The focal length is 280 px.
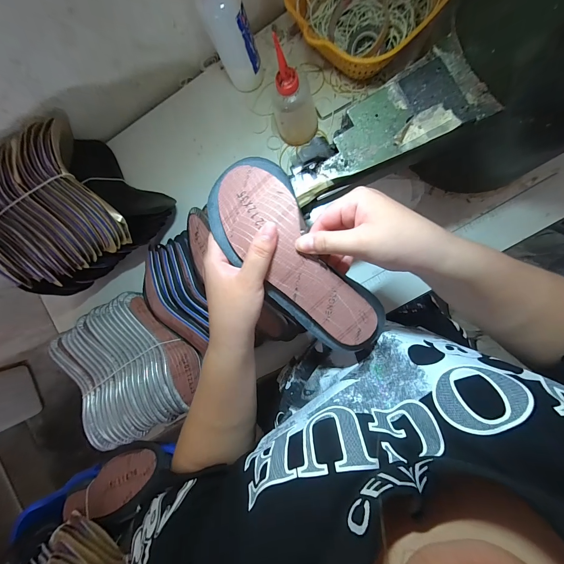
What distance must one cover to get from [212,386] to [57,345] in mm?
373

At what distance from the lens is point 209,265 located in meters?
0.271

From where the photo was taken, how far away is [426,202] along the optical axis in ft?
1.439

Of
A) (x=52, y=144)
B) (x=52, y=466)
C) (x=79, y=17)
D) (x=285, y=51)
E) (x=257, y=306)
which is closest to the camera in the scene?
(x=257, y=306)

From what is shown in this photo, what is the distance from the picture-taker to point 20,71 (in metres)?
0.358

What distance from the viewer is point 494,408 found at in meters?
0.185

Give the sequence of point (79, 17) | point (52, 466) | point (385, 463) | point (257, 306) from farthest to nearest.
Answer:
point (52, 466) → point (79, 17) → point (257, 306) → point (385, 463)

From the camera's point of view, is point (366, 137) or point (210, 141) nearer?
point (366, 137)

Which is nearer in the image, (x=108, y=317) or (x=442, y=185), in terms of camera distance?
(x=442, y=185)

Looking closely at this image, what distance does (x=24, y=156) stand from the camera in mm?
393

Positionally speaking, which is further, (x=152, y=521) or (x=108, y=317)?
(x=108, y=317)

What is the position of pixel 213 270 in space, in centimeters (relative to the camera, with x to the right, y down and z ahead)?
(-6.6, -1.2, 26.9)

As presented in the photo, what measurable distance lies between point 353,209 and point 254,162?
118mm

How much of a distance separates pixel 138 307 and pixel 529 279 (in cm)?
52.6

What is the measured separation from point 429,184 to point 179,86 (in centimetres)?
46.0

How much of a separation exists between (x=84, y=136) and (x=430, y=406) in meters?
0.631

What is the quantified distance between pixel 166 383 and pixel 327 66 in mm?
571

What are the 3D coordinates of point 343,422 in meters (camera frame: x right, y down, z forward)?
(0.049, 0.114, 0.225)

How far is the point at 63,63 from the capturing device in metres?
0.374

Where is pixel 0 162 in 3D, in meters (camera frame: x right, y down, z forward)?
(-0.402, -0.170, 0.397)

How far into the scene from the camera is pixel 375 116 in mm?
276

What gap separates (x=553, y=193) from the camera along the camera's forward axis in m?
0.411

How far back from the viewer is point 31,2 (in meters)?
0.307
